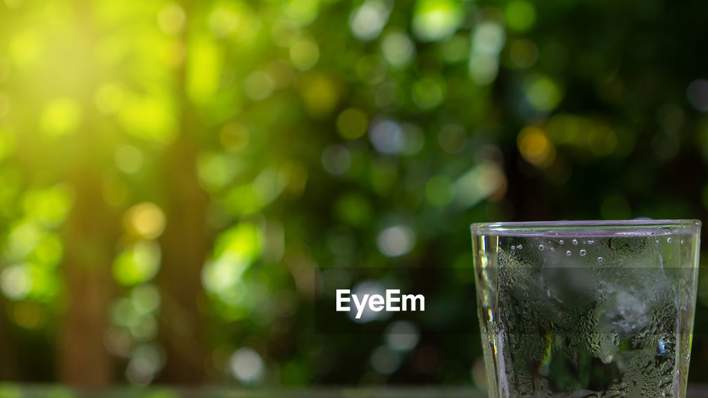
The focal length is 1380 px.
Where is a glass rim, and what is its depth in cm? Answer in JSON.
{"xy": [585, 227], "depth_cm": 47.8}
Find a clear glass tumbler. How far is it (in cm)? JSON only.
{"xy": [587, 346], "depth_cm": 48.2}
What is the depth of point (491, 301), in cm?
49.2
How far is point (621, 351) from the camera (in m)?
0.482
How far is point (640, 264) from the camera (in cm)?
48.1
